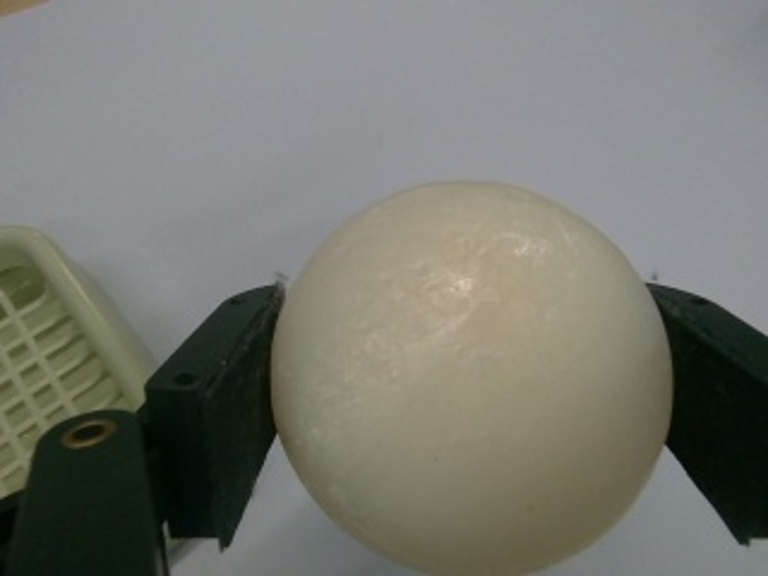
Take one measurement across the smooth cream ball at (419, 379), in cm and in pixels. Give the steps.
Actual size ≈ 6.1 cm
Edges: (274, 379), (670, 379)
Apparent size = 670 - 274 = 396 px
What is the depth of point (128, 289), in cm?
20.6
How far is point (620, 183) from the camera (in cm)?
24.3
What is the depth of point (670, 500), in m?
0.175
